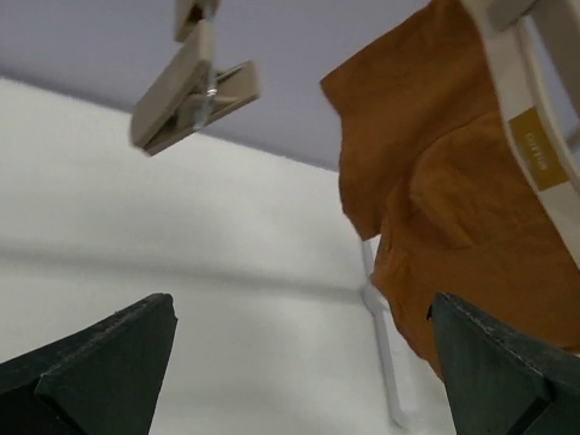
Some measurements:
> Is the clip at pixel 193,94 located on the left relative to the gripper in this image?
Yes
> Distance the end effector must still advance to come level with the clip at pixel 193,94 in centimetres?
7.2
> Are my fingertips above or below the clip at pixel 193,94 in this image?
Below
